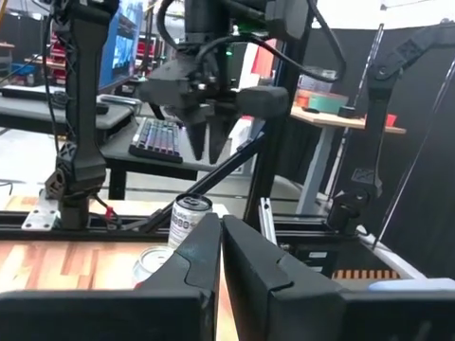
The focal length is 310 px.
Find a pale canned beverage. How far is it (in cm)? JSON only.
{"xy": [155, 255], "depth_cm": 36.3}
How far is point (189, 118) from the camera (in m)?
0.38
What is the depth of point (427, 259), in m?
2.05
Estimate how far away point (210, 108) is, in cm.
36.4
